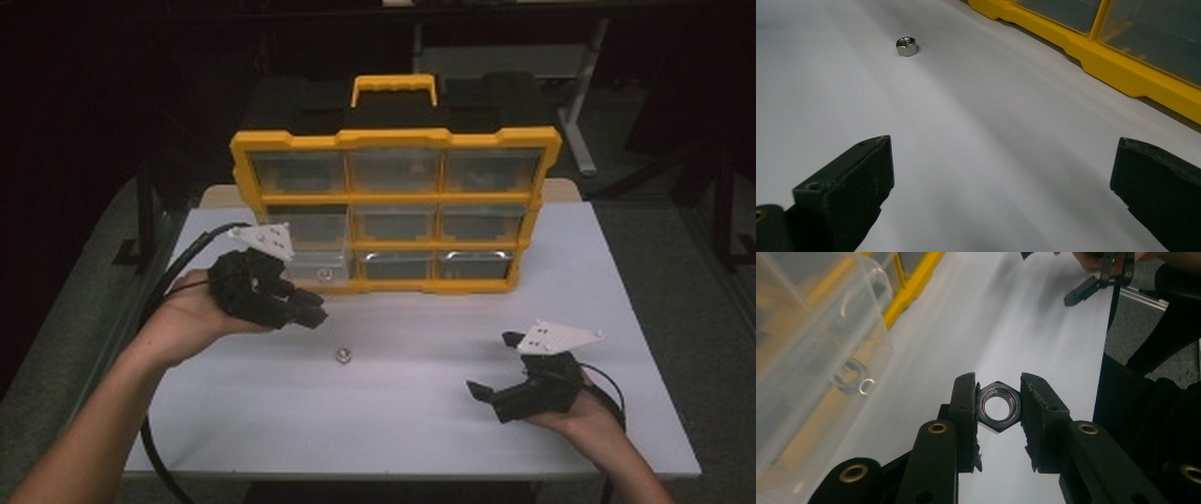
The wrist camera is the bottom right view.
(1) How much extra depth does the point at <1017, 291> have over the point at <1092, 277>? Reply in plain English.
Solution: Relative to the point at <1092, 277>, the point at <1017, 291> is further back by 99 millimeters.
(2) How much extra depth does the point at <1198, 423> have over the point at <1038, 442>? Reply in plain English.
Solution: Relative to the point at <1038, 442>, the point at <1198, 423> is further back by 242 millimeters.
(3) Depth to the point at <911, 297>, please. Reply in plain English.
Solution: Seen from the camera, the point at <911, 297> lies at a depth of 314 millimeters.
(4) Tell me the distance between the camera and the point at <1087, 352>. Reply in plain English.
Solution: The point at <1087, 352> has a depth from the camera of 328 millimeters.
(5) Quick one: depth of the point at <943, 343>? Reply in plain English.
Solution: In camera coordinates, the point at <943, 343> has a depth of 308 millimeters.
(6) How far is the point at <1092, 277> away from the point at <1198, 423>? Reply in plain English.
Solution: The segment joining the point at <1092, 277> and the point at <1198, 423> has a length of 263 millimeters.
